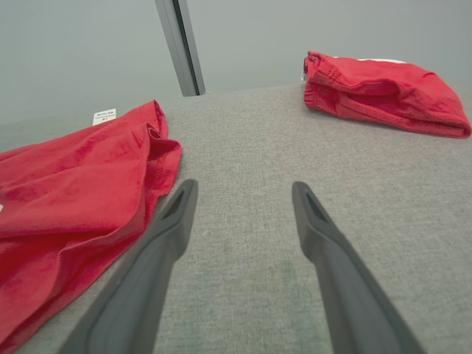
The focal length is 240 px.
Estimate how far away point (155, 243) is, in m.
0.072
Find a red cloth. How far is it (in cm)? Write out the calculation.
Position in the image: (385, 92)
Opposite edges: (306, 82), (461, 105)
Apparent size = sqrt((461 - 306)^2 + (105 - 82)^2) = 157 px
Actual size: about 14.0 cm
Distance = focal length * actual size / apparent size = 240 * 14.0 / 157 = 21.4 cm
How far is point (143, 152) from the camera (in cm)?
18.7
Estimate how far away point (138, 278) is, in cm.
6.1
